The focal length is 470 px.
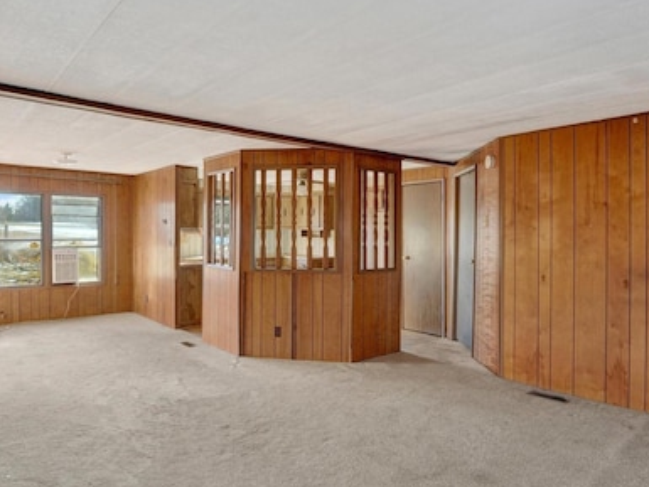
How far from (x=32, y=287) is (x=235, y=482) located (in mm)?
5372

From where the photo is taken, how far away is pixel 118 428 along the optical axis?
3033mm

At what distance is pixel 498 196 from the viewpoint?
4.76 meters

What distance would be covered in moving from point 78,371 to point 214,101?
9.56 feet

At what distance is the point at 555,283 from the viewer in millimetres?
4392

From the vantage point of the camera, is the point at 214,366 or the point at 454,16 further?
the point at 214,366

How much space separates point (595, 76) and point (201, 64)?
86.0 inches

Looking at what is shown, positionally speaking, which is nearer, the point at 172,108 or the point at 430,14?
the point at 430,14

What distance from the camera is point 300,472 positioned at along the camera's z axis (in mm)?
2636

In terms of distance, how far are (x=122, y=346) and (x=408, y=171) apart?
14.4 ft

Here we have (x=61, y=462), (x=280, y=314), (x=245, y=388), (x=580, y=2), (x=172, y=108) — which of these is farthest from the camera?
(x=280, y=314)

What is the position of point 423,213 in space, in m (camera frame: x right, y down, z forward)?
(1.28, -0.41, 6.60)

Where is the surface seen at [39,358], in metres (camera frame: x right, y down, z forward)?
(-2.99, 1.20, 4.56)

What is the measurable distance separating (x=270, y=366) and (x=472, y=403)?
1.87m

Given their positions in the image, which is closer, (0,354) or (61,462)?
(61,462)

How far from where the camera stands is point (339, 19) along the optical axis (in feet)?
6.42

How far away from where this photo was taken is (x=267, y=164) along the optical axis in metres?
4.99

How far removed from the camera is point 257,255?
199 inches

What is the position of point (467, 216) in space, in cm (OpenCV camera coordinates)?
(161, -32, 578)

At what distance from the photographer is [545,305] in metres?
4.47

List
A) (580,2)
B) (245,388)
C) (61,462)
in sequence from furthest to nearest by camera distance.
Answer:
(245,388)
(61,462)
(580,2)

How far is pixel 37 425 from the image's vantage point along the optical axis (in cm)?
299

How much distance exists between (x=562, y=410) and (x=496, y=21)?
3056 millimetres
